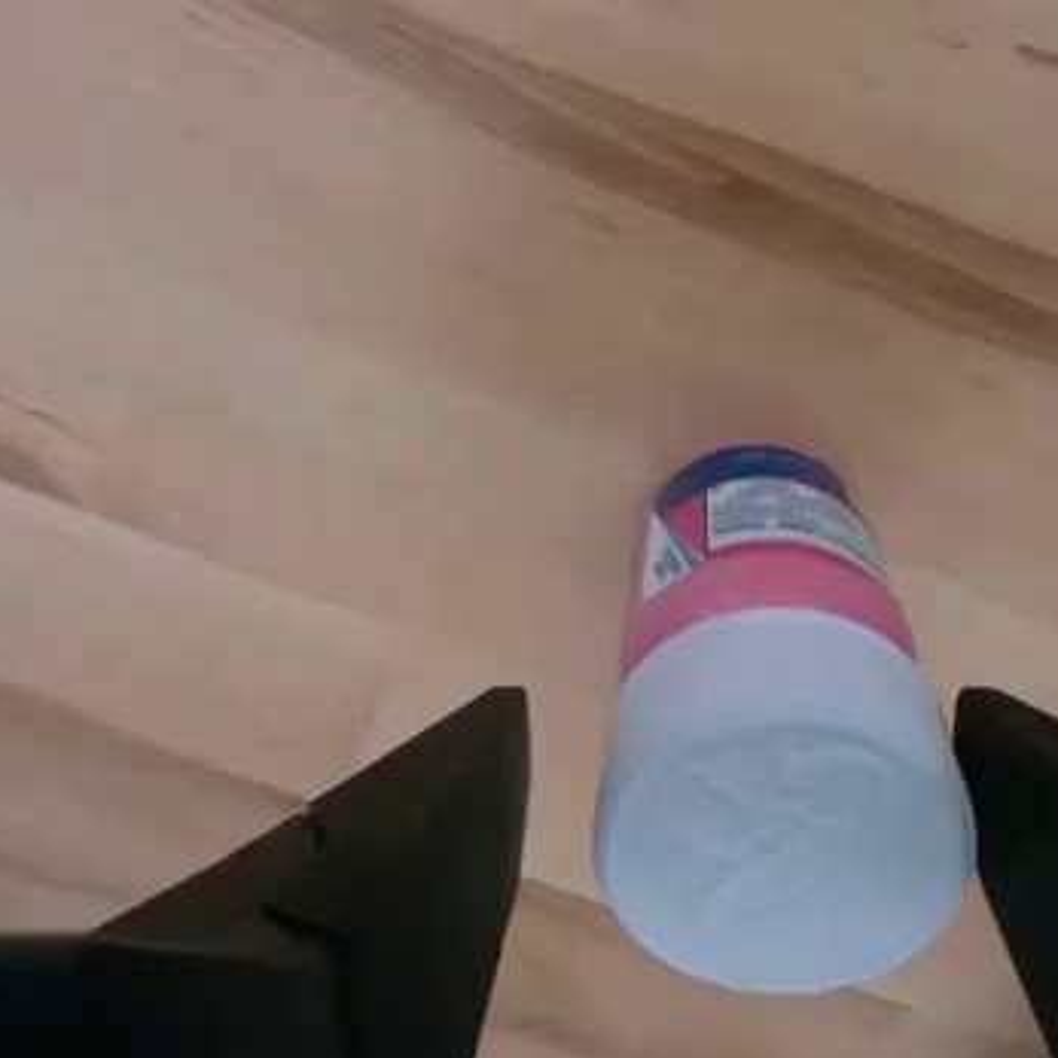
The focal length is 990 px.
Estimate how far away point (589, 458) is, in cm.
16.1
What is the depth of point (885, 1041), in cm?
21.4
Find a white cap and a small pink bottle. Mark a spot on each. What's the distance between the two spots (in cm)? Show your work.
White cap: at (782, 800), depth ~ 9.2 cm
Small pink bottle: at (763, 721), depth ~ 9.0 cm
Offset across the image ~ 0.8 cm
Depth offset = 9.2 - 9.0 = 0.2 cm
Total distance = sqrt(offset across the image**2 + depth offset**2) = sqrt(0.8**2 + 0.2**2) = 0.8 cm
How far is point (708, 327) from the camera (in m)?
0.151
